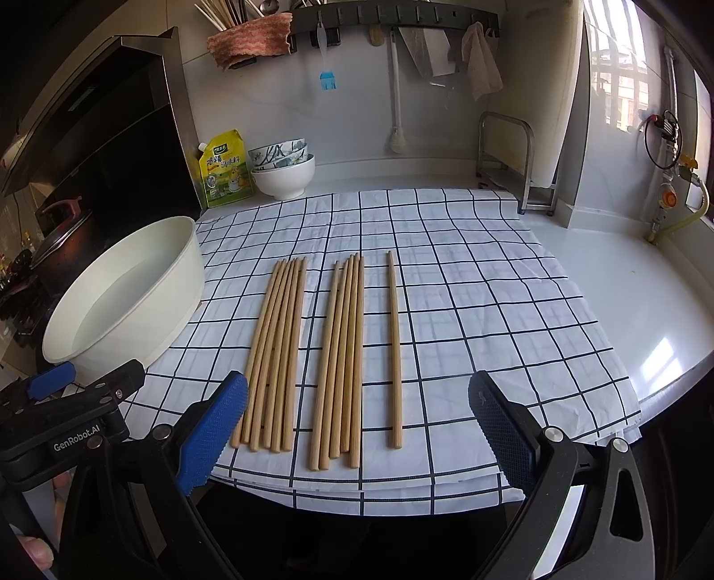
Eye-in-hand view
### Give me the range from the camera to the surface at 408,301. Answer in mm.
277 millimeters.

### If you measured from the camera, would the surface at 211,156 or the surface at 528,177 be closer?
The surface at 528,177.

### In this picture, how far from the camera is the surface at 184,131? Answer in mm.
440 millimeters.

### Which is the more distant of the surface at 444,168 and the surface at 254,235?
The surface at 444,168.

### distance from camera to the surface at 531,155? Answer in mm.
334 millimeters.

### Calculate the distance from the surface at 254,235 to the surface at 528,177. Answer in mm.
474 millimeters.

